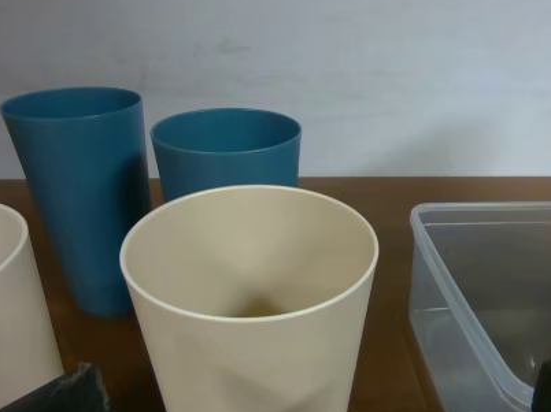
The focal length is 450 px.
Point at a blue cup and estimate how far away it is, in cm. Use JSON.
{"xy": [76, 130], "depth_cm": 28.0}
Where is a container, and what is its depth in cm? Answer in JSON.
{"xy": [494, 247], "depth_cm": 35.8}
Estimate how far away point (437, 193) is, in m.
0.615
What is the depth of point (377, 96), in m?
0.606
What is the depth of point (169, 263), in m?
0.184
